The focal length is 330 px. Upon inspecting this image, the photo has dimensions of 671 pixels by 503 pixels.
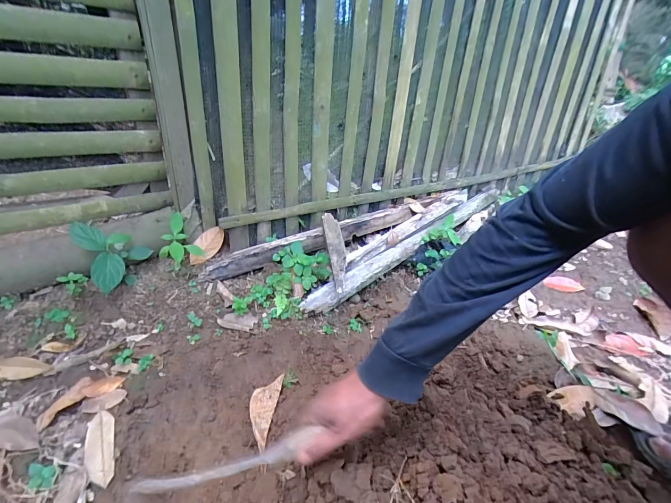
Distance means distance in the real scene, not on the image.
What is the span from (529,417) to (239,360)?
49.6 cm

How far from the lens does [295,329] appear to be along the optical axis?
66.0cm

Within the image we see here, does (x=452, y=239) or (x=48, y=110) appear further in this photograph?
(x=452, y=239)

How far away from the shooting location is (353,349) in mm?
666

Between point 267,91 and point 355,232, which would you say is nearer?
point 267,91

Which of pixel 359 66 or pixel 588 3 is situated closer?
pixel 359 66

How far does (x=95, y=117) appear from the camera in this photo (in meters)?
0.648

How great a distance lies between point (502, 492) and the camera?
38.7 cm

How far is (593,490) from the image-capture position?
41.7 centimetres

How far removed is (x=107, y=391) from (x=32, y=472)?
0.419 ft

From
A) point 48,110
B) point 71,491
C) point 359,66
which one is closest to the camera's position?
point 71,491

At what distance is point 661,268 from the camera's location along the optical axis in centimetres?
32.8

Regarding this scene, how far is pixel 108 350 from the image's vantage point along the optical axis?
0.570 m

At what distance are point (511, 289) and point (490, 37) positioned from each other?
0.968 metres

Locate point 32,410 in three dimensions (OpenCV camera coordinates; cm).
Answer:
(-44.8, 23.5, 48.9)

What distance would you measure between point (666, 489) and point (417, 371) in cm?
40.9

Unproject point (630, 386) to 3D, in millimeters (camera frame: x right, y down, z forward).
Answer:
(529, 243, 595)

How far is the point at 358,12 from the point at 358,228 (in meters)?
0.525

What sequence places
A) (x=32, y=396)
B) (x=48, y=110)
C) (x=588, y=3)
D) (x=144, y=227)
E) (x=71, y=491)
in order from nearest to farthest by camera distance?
(x=71, y=491) < (x=32, y=396) < (x=48, y=110) < (x=144, y=227) < (x=588, y=3)

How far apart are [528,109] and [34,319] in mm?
1533

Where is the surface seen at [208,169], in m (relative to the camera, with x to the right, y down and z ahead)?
(-0.288, -0.185, 0.749)

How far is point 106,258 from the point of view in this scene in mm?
660

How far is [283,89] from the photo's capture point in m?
0.715
